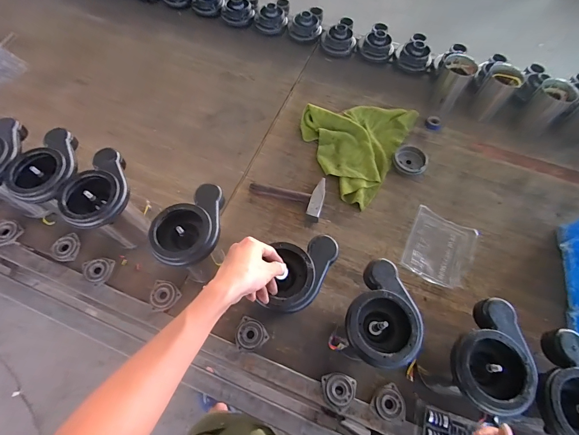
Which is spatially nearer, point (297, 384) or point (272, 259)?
point (272, 259)

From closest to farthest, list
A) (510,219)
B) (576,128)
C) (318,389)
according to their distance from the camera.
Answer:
(318,389), (510,219), (576,128)

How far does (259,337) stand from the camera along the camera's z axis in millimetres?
654

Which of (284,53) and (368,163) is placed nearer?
(368,163)

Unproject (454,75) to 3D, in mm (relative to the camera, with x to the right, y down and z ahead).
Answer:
(474, -407, 885)

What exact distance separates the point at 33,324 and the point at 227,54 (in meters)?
1.513

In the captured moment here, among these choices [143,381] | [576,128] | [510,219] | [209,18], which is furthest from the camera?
[209,18]

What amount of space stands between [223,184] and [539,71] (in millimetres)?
1075

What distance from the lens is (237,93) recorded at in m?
1.009

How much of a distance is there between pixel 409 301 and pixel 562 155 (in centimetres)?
81.9

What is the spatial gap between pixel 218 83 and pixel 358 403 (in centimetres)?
99.5

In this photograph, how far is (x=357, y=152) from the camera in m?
0.856

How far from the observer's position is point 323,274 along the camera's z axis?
533 mm

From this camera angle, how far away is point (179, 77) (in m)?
1.068

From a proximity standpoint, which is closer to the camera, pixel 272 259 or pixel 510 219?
pixel 272 259

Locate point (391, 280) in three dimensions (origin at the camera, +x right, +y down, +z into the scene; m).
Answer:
(0.174, 0.108, 0.528)

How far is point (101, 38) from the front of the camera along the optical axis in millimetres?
1174

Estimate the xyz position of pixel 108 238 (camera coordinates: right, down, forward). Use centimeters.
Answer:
(-43.8, 5.0, 74.8)

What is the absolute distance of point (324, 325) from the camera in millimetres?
669

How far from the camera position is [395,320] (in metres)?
0.506

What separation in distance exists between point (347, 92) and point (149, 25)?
82.4 cm

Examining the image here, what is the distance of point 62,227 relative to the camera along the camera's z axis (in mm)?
772

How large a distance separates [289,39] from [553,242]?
1.039 m
